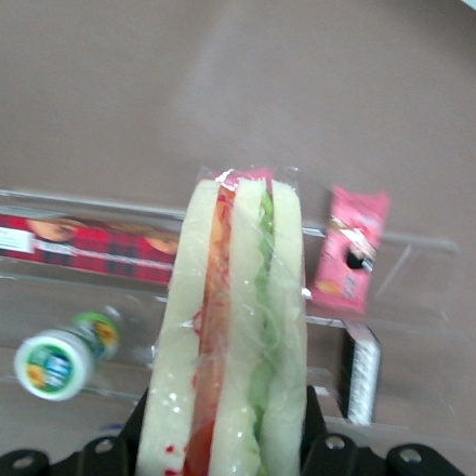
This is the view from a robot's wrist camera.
Give me the range from the camera to the pink snack bar.

~0.411m.

Before I do anything, I need to know how wide the pink snack bar is.

~0.053m.

Work out how long the pink snack bar is.

~0.118m.

Could you estimate how far the sandwich is from the camera?

~0.109m.

